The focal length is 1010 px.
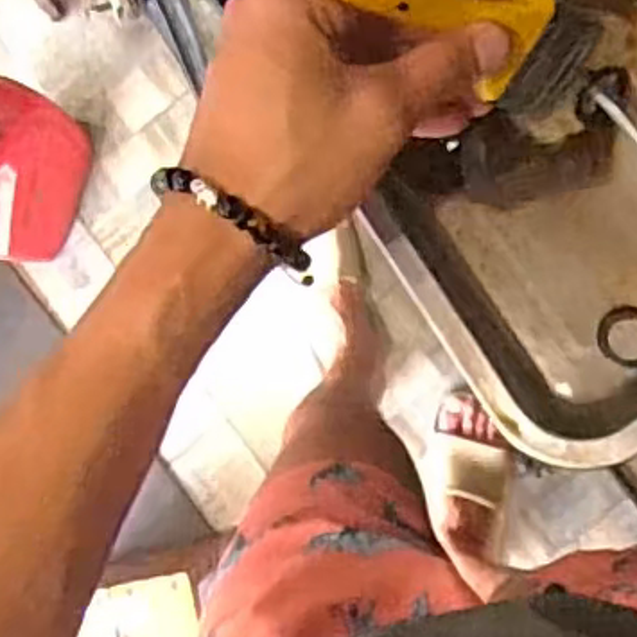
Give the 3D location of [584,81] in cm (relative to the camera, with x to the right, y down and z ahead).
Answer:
(11.0, -9.8, 40.8)

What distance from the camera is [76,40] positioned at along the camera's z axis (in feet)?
4.761

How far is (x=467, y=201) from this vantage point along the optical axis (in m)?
0.480

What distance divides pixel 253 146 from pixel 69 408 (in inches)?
4.09

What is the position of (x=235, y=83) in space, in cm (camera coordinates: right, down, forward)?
(-2.9, -8.2, 34.7)

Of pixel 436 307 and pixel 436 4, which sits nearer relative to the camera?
pixel 436 4

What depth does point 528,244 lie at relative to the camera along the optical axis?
47.5 cm

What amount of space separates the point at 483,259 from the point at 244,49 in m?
0.179

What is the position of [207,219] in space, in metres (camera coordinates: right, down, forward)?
(-0.037, -0.033, 0.334)

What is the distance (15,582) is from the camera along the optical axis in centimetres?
31.5

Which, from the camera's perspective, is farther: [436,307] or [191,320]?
[436,307]

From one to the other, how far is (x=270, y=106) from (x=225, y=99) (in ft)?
0.065

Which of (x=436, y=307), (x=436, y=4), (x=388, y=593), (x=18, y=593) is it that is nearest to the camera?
(x=18, y=593)

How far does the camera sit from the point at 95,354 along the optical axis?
323mm

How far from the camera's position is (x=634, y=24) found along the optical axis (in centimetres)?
45.9

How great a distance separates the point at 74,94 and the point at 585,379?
116.6 centimetres

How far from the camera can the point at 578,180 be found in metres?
0.475

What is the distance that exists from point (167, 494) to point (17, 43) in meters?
0.683

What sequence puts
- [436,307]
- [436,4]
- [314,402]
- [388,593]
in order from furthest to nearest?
[314,402], [388,593], [436,307], [436,4]

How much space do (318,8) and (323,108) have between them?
0.037m

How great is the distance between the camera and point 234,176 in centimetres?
34.0

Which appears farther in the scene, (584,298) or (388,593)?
(388,593)

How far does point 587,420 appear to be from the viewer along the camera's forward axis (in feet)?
1.482
